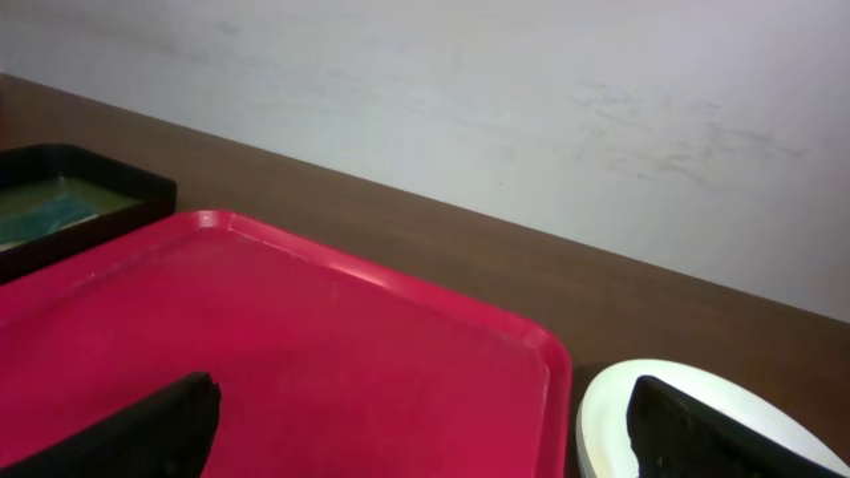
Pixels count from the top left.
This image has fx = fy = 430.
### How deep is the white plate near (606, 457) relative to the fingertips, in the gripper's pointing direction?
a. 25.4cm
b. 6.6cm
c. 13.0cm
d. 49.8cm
c

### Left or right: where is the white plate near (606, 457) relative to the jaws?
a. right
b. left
a

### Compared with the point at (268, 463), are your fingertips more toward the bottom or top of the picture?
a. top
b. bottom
a

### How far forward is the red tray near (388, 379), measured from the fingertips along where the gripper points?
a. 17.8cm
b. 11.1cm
a

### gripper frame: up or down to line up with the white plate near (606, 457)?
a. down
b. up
a

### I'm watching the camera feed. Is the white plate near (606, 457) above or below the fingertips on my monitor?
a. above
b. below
b

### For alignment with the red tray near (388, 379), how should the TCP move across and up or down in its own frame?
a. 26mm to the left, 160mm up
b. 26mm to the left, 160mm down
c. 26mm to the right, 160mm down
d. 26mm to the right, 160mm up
b

